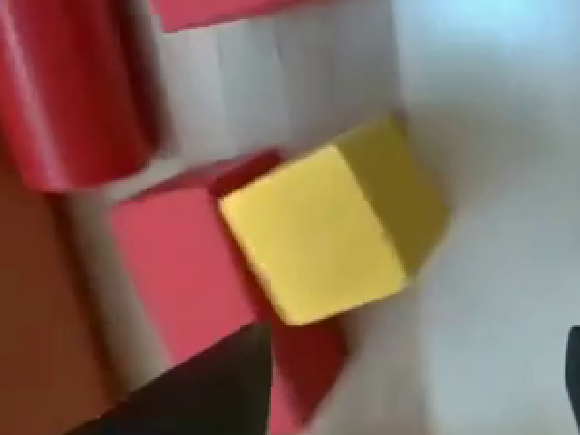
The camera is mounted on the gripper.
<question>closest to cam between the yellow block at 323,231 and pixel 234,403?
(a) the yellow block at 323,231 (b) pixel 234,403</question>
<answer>b</answer>
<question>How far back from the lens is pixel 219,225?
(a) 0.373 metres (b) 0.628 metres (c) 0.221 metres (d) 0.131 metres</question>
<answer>d</answer>
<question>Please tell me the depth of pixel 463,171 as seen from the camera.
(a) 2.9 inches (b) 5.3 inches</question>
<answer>b</answer>
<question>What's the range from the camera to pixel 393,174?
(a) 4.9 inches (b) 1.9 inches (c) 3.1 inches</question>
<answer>a</answer>
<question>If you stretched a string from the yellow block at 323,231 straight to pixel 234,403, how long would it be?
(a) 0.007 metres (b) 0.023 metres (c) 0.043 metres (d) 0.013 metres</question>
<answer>c</answer>
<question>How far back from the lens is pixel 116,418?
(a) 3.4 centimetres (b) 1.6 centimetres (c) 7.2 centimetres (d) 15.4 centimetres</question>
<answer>c</answer>
